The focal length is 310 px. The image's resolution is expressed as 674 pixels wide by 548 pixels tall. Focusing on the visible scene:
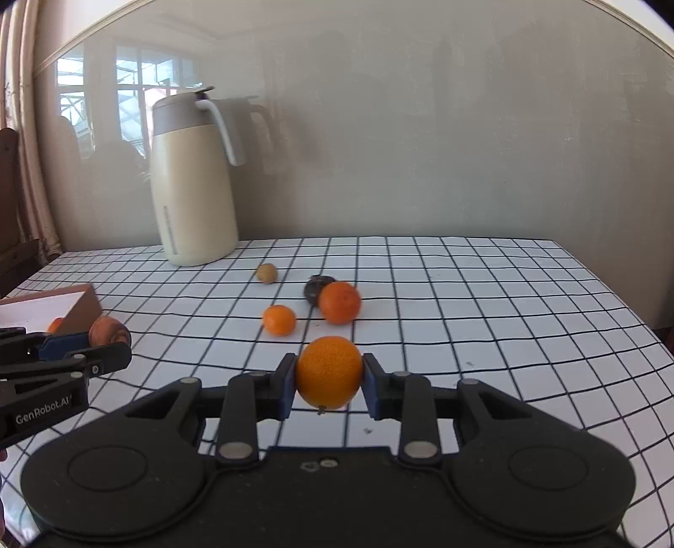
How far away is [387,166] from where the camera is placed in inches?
20.12

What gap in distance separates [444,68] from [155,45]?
560 mm

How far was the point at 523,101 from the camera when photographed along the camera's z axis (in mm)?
413

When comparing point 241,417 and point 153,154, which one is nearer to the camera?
point 241,417

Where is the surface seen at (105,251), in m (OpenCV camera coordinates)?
(-0.524, -0.082, 0.600)

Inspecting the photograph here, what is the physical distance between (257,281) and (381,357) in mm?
216

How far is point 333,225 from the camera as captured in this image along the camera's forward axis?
0.572 meters

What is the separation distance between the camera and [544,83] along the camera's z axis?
38.5 centimetres

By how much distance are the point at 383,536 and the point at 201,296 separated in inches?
15.75

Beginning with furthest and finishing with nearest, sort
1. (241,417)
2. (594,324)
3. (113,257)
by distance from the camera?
(113,257) > (594,324) > (241,417)

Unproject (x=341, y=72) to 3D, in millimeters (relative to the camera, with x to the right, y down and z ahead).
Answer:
(23, -360, 441)

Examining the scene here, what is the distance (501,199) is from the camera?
1.659ft

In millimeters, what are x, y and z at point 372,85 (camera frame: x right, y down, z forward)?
(73, -337, 447)

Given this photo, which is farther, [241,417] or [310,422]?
[310,422]

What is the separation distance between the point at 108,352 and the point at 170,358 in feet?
0.417

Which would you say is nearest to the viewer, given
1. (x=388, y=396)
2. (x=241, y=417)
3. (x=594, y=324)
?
(x=241, y=417)

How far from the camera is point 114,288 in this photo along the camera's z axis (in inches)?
16.95

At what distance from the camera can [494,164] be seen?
18.86 inches

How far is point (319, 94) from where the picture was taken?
1.524 feet

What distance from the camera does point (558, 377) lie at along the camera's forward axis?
22.3 cm

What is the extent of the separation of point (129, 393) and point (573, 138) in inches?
31.09

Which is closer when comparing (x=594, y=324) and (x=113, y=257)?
(x=594, y=324)

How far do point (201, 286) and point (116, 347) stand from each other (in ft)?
0.828
